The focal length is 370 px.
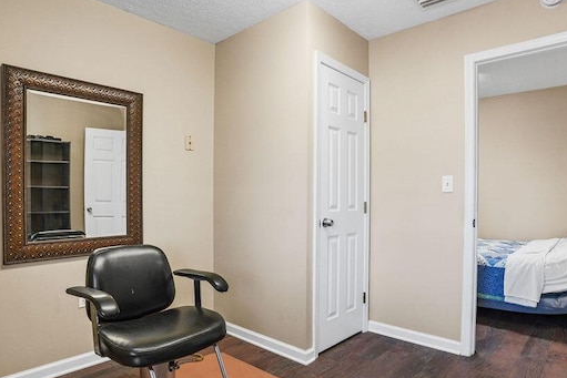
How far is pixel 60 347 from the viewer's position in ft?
7.63

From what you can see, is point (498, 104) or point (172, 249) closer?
point (172, 249)

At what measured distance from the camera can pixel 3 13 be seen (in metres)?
2.16

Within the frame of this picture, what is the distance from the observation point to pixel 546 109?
4527 millimetres

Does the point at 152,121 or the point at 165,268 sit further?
the point at 152,121

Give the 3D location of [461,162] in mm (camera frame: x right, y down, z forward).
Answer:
(1275, -190, 2616)

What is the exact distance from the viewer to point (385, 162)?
119 inches

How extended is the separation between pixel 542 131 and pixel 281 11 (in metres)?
3.78

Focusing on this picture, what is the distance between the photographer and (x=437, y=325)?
2701 mm

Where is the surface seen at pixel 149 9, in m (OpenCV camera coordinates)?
(-0.95, -1.28, 2.66)

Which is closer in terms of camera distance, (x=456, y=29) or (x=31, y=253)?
(x=31, y=253)

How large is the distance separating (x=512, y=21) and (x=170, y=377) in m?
2.98

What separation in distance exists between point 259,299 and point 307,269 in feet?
1.81

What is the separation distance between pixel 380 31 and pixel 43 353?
3299 mm

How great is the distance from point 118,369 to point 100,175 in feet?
4.24

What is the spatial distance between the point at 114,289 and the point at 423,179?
7.35ft

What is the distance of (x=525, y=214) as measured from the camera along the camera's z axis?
182 inches

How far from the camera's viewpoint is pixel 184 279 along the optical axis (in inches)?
118

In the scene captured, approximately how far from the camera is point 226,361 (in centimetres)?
248

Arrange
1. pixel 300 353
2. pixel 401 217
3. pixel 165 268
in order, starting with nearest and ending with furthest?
pixel 165 268 < pixel 300 353 < pixel 401 217

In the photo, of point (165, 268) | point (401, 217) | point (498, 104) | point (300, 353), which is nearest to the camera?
point (165, 268)

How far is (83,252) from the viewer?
2.45 meters

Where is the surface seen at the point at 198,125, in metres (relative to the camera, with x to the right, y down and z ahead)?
(-0.72, -0.53, 3.13)
